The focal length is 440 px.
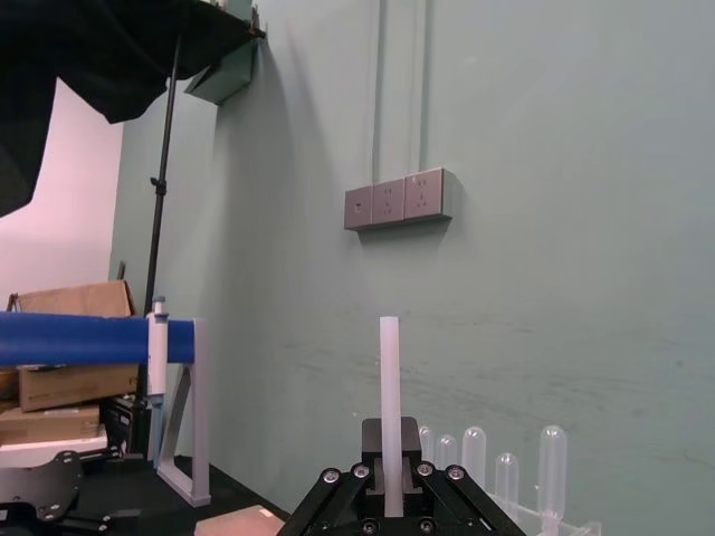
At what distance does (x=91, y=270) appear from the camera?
2366mm

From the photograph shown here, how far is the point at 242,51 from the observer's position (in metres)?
1.418

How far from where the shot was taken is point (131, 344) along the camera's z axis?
64.0cm

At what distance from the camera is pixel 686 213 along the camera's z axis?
55.7 centimetres

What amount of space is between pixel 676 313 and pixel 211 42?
4.419 feet

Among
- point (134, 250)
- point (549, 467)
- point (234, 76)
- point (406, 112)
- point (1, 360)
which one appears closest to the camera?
point (549, 467)

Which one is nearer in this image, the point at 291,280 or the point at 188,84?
the point at 291,280

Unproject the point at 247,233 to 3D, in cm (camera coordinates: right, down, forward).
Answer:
(-35.2, -12.7, 135.5)

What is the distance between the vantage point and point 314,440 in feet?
3.421

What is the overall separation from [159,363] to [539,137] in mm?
682

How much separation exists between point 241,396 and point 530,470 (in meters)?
0.881

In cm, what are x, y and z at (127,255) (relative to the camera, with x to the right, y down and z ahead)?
(-119.2, -10.2, 222.9)

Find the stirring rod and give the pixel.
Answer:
[390,401]

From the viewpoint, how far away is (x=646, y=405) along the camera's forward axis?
56.7 centimetres

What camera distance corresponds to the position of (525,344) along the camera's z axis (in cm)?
69.3

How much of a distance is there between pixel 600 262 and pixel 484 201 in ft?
0.728

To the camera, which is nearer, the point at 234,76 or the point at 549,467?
the point at 549,467

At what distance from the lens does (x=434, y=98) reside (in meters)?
0.871
